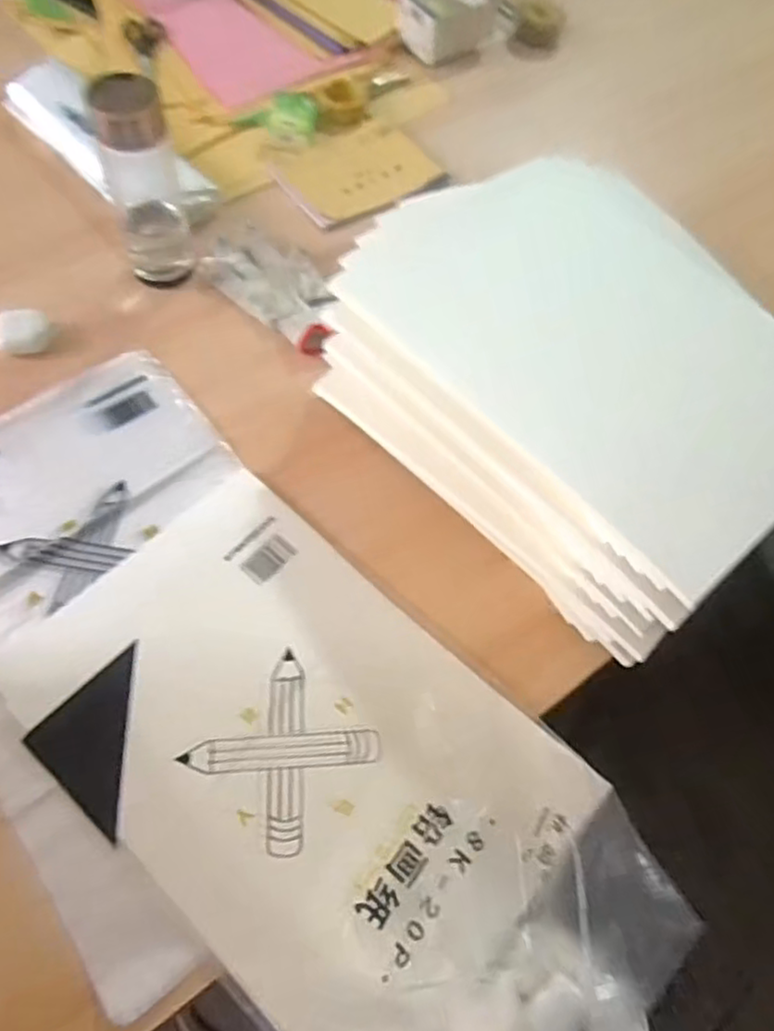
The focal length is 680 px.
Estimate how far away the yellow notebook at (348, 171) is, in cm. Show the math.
Edge pixels: (290, 197), (423, 149)
Physical span: about 17.7 cm
Span in pixels = sqrt((423 - 290)^2 + (197 - 149)^2) = 141 px
Distance from the camera = focal length * physical span / span in pixels = 680 * 17.7 / 141 = 85.4 cm
